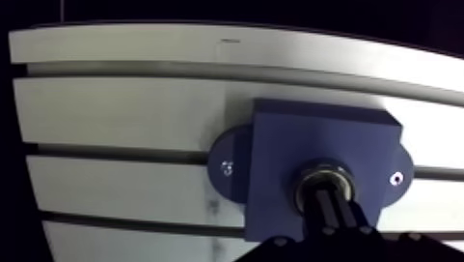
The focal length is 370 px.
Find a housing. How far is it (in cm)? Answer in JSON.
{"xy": [320, 129], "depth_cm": 17.5}
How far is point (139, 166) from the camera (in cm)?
20.7
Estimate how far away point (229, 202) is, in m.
0.22
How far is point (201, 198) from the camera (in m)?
0.22
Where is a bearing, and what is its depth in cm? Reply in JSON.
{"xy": [323, 165], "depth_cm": 17.8}
